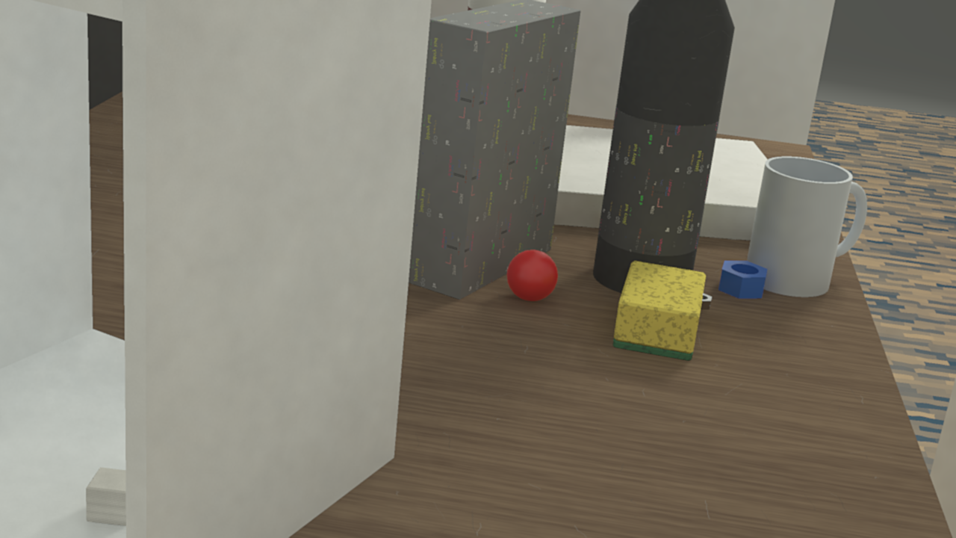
Report the depth value at the mug located at x=803, y=223. (Unit: inches)

44.0 inches.

What is the distance between the camera and the ball located at x=532, y=275, in inches?

41.3 inches.

The box located at x=490, y=141 closer than pixel x=606, y=491? Answer yes or no.

No.

The nut located at x=742, y=279 and pixel x=463, y=527: which one is nearer to the camera?

Pixel x=463, y=527.

I want to know how far the box located at x=490, y=141 is from pixel x=470, y=135. (Unit: inches)

1.0 inches.

More than 60 inches between the camera and pixel x=540, y=130? Answer yes or no.

No.

Please compute the straight-line distance between the mug located at x=803, y=223 and the nut located at x=742, y=279. (Unit: inches)

2.8 inches.

pixel x=70, y=484 further than 60 inches from cam
Answer yes or no.

No.

